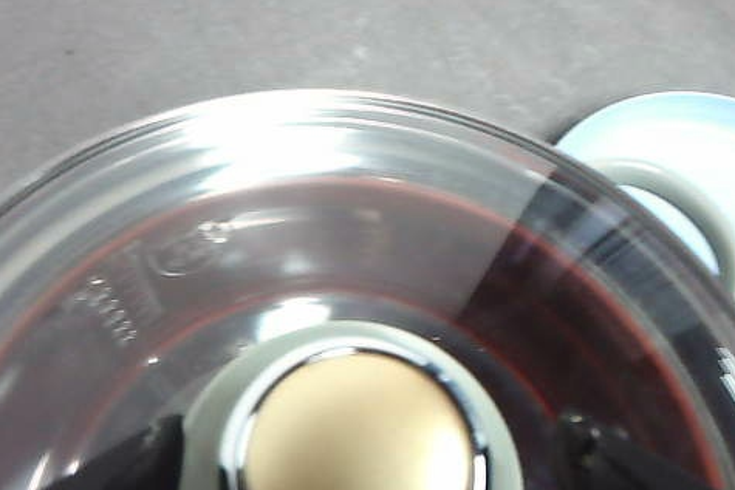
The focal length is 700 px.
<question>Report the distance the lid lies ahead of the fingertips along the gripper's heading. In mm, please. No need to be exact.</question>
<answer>101 mm.</answer>
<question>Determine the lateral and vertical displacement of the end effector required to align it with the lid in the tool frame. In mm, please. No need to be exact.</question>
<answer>Left 13 mm, then up 17 mm.</answer>
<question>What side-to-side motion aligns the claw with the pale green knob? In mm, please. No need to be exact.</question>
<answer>Left 2 mm.</answer>
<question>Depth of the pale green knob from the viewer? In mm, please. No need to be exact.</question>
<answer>115 mm.</answer>
